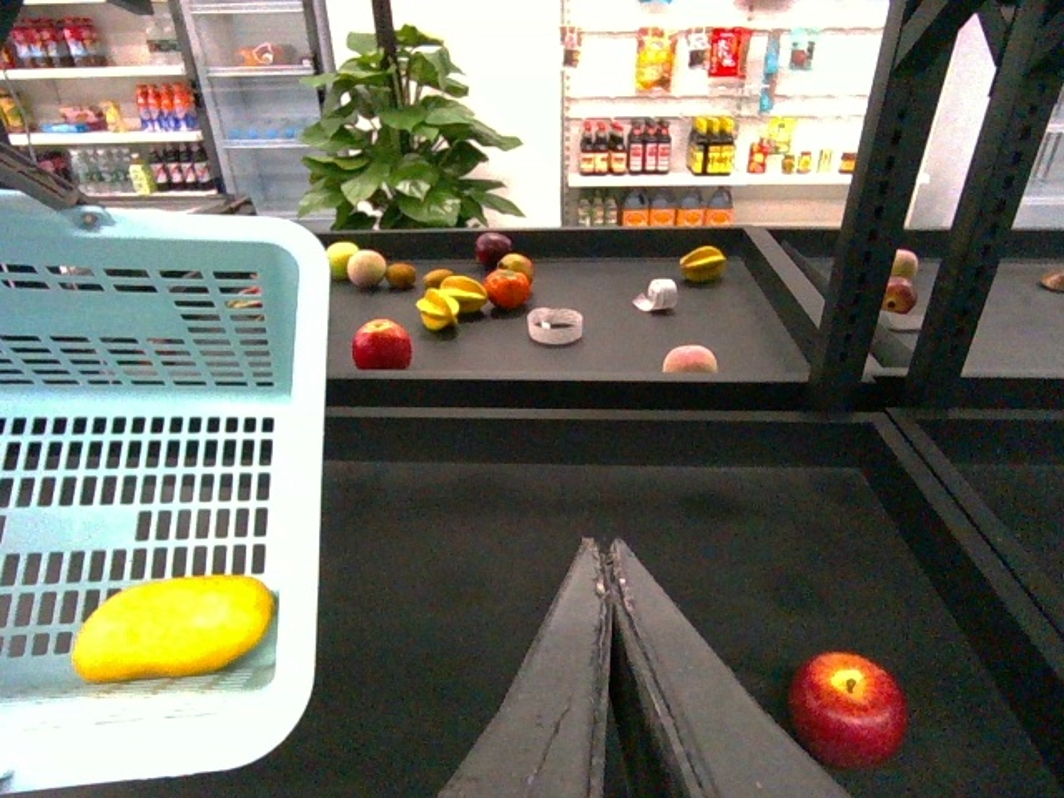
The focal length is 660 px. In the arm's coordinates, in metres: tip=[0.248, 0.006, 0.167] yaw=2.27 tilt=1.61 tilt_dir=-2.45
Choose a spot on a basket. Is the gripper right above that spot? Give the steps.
Basket: at (163, 333)
Spot straight below the gripper: below the picture
Gap right in the picture ≈ -0.260 m
Gap up in the picture ≈ 0.339 m
Picture right, in the arm's axes = (cos(yaw), sin(yaw)) = (cos(2.27), sin(2.27)) = (-0.644, 0.765)
Picture up, in the arm's axes = (-sin(yaw), cos(yaw)) = (-0.765, -0.644)
Move = gap right × picture right + gap up × picture up = -0.260 × (-0.644, 0.765) + 0.339 × (-0.765, -0.644) = (-0.092, -0.417) m
Target = tip + move = (0.248, 0.006) + (-0.092, -0.417) = (0.156, -0.411) m
Distance to move = √((-0.092)² + (-0.417)²) = 0.427 m
Lined up (within 0.02 m)? 0.427 ≥ 0.02, so no
